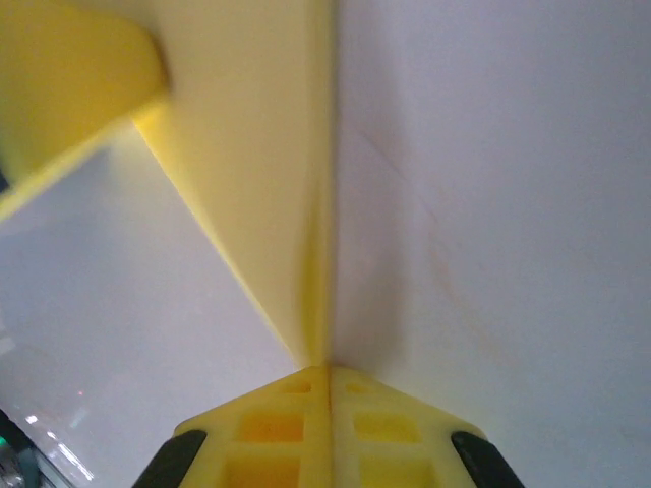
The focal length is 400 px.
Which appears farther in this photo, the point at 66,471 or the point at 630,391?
the point at 66,471

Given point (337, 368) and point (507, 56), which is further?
point (337, 368)

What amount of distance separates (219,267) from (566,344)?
7.8cm

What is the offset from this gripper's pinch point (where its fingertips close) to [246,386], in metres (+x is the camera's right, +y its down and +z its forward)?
(-0.024, 0.008, 0.022)

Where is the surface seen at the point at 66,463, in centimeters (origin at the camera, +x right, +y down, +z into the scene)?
(-16.3, 13.9, 25.1)

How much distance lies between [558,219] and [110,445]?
0.726 ft

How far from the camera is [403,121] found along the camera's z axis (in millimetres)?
67

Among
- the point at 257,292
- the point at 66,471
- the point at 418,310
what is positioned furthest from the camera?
the point at 66,471

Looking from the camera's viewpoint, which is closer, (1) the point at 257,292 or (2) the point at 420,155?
(2) the point at 420,155

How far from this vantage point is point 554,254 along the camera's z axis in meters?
0.06

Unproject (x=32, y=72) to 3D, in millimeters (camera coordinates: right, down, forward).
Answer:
(-49, -29, 67)

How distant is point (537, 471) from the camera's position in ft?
0.24

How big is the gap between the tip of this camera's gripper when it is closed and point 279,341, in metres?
0.02

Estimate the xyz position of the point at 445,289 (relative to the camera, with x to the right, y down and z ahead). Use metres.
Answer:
(0.022, 0.008, 0.072)

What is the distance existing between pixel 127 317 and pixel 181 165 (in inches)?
2.91

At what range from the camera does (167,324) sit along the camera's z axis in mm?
129

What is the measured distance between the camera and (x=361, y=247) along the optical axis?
7.9 cm

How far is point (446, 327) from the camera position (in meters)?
0.07

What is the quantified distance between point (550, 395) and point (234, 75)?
8.2 cm

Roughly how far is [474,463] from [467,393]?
0.86 inches

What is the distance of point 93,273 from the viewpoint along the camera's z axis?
0.480ft

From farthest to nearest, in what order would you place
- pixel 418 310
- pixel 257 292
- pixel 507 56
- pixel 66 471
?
1. pixel 66 471
2. pixel 257 292
3. pixel 418 310
4. pixel 507 56

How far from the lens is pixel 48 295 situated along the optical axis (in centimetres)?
17.7

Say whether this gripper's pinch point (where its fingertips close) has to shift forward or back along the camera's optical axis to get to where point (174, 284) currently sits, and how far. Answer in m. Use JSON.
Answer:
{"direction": "forward", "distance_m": 0.025}

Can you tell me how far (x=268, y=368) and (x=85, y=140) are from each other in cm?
6.9

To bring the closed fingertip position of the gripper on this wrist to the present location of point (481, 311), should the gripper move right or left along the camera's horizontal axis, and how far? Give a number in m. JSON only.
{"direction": "right", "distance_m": 0.026}

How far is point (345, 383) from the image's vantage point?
0.08 m
